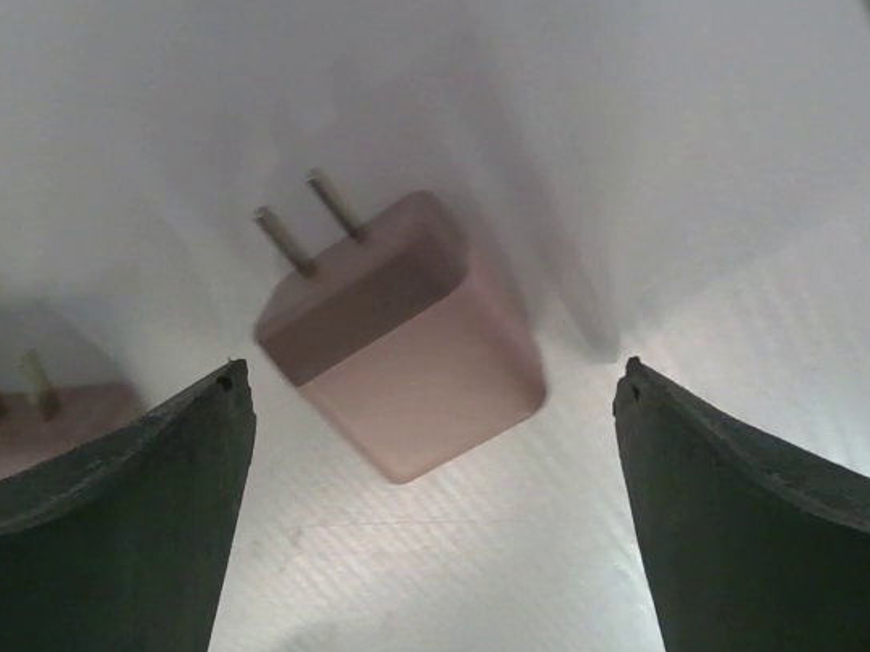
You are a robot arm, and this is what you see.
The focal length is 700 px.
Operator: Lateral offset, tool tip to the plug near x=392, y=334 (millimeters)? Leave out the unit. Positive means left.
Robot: 8
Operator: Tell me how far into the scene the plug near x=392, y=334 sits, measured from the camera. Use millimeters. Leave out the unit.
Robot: 127
